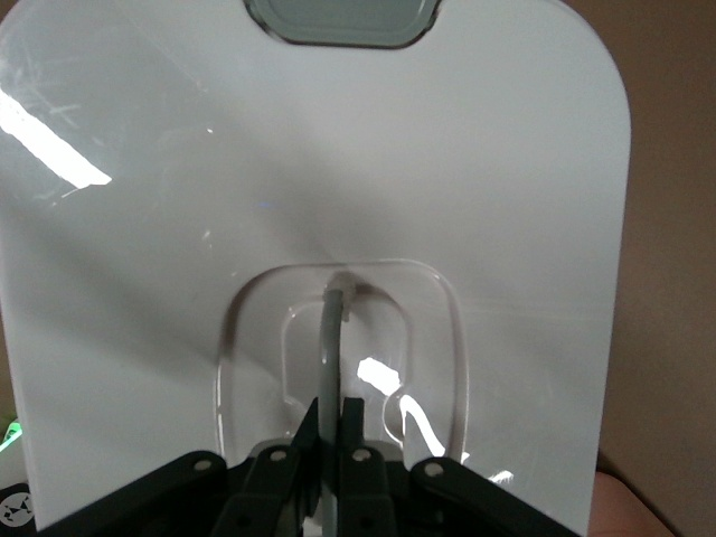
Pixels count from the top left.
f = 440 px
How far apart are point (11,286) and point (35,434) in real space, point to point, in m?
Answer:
It comes to 0.056 m.
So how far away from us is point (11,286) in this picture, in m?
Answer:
It's roughly 0.141 m from the lens.
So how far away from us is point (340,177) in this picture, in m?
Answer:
The depth is 0.152 m.
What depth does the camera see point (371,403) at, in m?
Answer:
The depth is 0.173 m.
